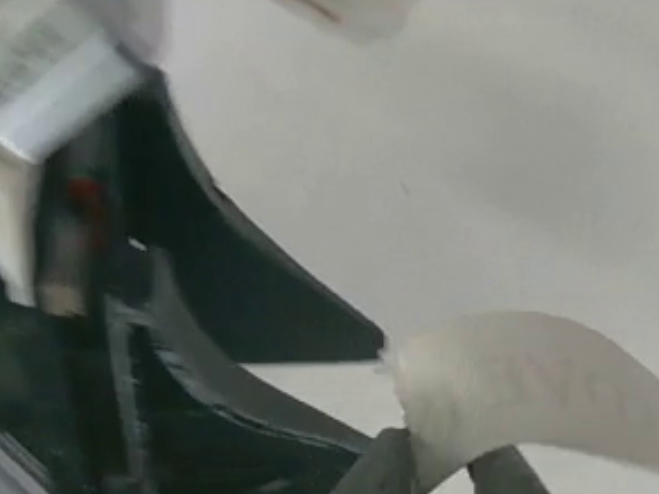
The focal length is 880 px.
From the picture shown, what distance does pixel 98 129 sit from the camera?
22.4cm

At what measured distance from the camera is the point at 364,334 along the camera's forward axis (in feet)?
1.02

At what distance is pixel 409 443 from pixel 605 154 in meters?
0.34

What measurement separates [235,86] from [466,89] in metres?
0.17

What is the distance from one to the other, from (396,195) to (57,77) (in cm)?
33.1

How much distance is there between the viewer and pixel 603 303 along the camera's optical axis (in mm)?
425

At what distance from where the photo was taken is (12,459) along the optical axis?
67.5 cm

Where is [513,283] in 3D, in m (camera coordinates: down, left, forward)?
(0.019, -0.097, 0.455)

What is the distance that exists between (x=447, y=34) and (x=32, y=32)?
35.0 cm

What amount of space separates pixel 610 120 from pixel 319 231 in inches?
7.28

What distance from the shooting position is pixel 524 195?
0.46 meters

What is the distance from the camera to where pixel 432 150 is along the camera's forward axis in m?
0.50

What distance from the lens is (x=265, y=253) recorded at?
286 mm

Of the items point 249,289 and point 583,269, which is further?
point 583,269

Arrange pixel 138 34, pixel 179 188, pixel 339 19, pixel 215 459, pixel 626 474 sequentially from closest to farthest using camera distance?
pixel 138 34
pixel 215 459
pixel 179 188
pixel 626 474
pixel 339 19

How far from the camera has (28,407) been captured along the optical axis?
22.3 centimetres

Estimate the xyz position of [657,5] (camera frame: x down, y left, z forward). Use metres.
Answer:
(-0.119, -0.162, 0.430)

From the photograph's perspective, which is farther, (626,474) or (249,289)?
(626,474)

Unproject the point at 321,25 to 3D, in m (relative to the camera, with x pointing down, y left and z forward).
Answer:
(-0.125, 0.003, 0.522)

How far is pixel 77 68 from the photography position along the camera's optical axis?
0.620ft

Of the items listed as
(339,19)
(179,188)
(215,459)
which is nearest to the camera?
(215,459)

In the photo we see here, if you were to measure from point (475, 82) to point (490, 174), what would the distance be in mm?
53

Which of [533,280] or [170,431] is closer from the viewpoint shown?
[170,431]
